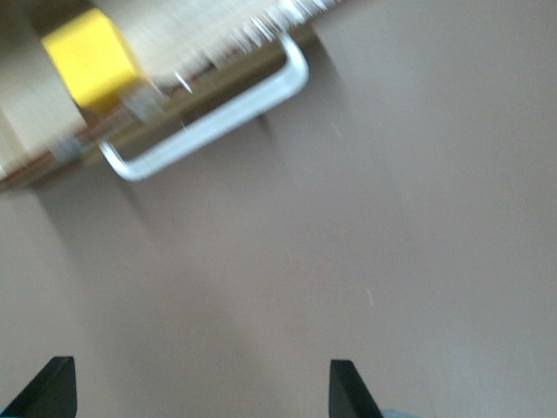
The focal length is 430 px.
Prompt: Scanning the image left to right, which of the yellow block at (x=90, y=51) or the white handle would the arm reach last?
Response: the white handle

Prompt: If the white handle should be pushed toward the yellow block at (x=90, y=51), do the fingers go on its right or left side in the camera image?
Response: right

